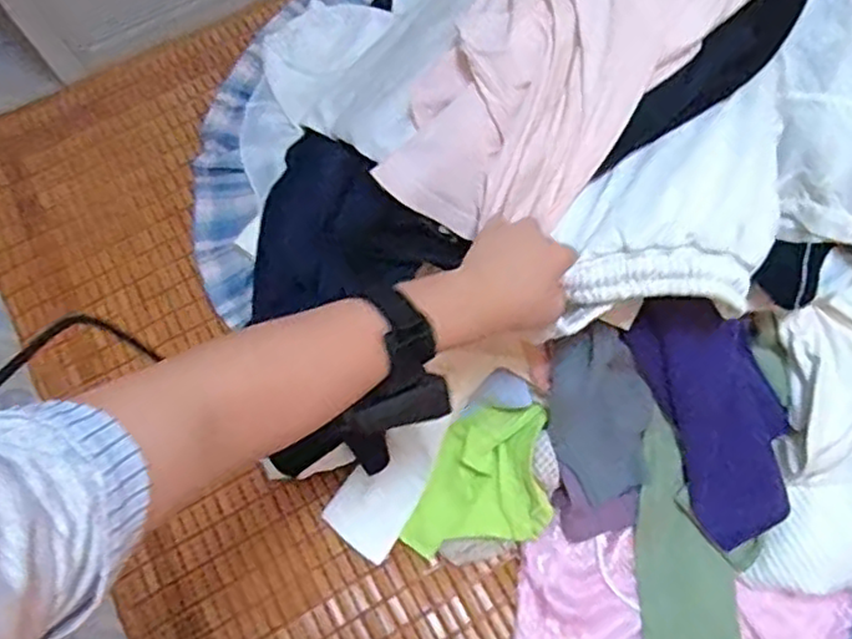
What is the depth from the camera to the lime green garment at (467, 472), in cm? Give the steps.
Edge pixels: (403, 543), (543, 408)
True size across the line of sight ≈ 20.3 cm
Size in the image = √((543 − 403)² + (543 − 408)²) = 194 px
Focal length ≈ 720 px
Depth = focal length × true size / size in the image = 720 × 20.3 / 194 = 75.3 cm
